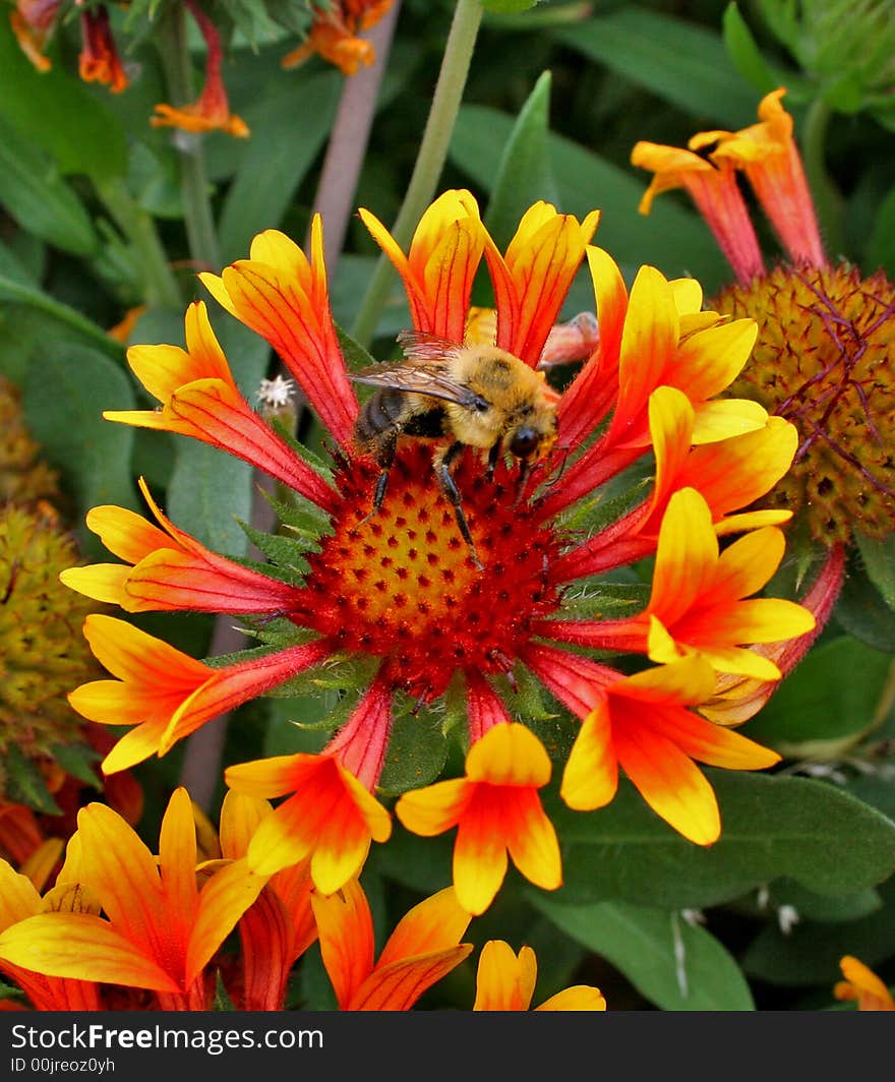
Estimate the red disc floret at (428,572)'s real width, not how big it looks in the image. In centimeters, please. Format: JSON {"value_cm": 1.8}
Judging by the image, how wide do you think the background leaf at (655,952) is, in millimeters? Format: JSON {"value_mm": 10}
